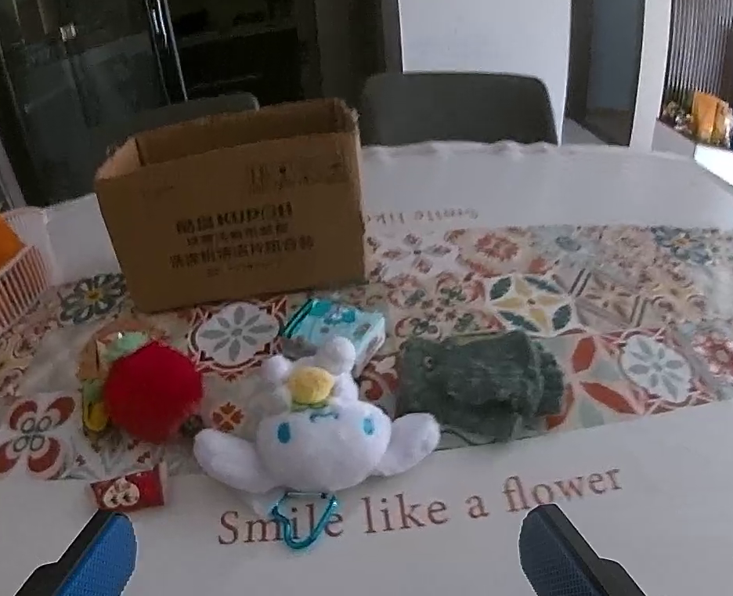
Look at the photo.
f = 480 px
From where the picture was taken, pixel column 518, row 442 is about 31.7cm away.
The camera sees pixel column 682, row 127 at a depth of 213.9cm.
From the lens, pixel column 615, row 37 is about 265.9cm away.
